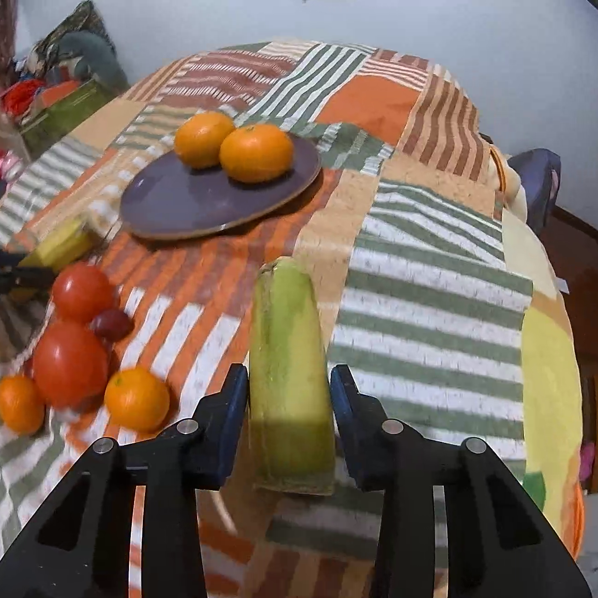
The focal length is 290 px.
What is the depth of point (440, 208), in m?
0.205
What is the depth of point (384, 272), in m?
0.158
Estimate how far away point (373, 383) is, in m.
0.139
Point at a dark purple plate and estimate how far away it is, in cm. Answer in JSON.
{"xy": [170, 202], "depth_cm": 23.3}
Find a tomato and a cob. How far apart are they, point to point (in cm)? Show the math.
Tomato: at (83, 291), depth: about 15.0 cm
Cob: at (290, 418), depth: about 9.8 cm
Offset across the image: about 14.1 cm
Depth offset = 15.0 - 9.8 = 5.2 cm
Total distance = sqrt(offset across the image^2 + depth offset^2) = sqrt(14.1^2 + 5.2^2) = 15.0 cm
